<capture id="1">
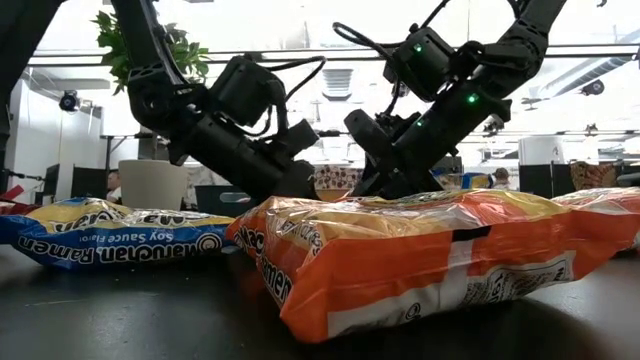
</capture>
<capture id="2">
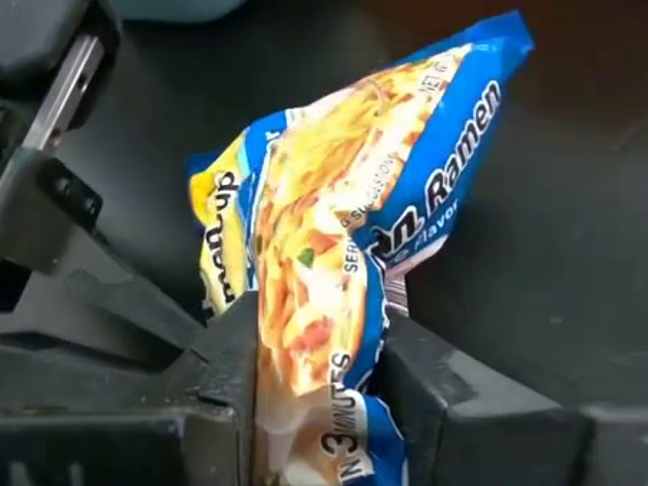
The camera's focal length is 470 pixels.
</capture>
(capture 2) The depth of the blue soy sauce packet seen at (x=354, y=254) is eight centimetres.
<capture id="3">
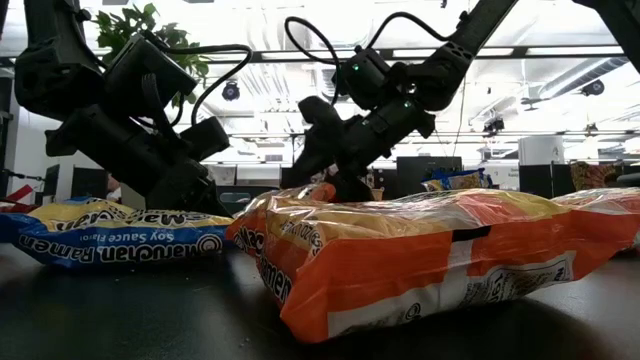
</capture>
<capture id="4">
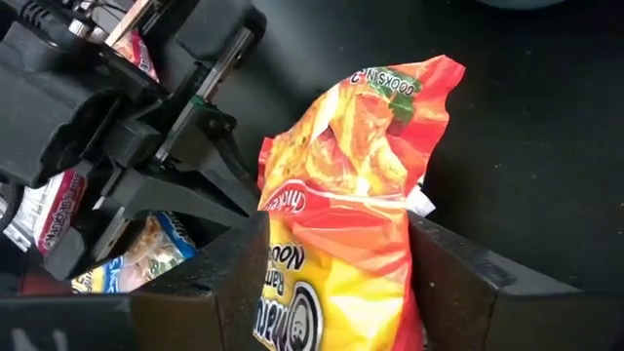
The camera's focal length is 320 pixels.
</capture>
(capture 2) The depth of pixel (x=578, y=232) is fourteen centimetres.
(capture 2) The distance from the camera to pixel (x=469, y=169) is eleven centimetres.
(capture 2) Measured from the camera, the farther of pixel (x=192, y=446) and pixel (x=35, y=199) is pixel (x=35, y=199).
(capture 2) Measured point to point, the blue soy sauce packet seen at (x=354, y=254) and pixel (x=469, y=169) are four centimetres apart.
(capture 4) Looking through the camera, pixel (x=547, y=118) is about thirteen centimetres away.
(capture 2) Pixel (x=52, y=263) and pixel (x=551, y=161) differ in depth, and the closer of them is pixel (x=52, y=263).
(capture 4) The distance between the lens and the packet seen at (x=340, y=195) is ten centimetres.
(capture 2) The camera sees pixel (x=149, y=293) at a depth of thirteen centimetres.
